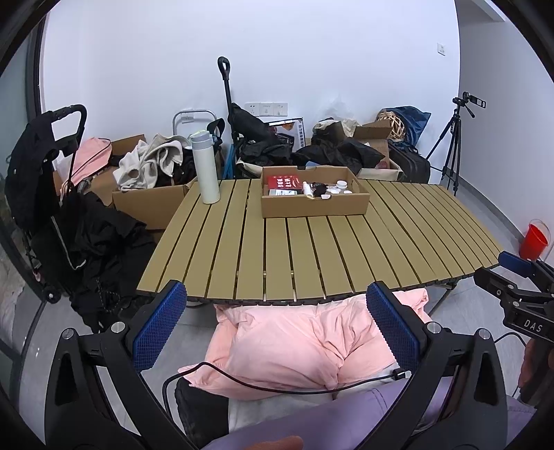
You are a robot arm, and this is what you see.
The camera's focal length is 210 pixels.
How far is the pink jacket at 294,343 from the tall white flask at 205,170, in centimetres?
~50.6 cm

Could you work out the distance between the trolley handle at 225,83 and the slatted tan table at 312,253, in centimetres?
~85.3 cm

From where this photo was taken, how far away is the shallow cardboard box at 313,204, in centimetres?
~56.3 cm

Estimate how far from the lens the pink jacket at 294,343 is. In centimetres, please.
~29.0 cm

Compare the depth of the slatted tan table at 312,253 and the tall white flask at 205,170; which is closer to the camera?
the slatted tan table

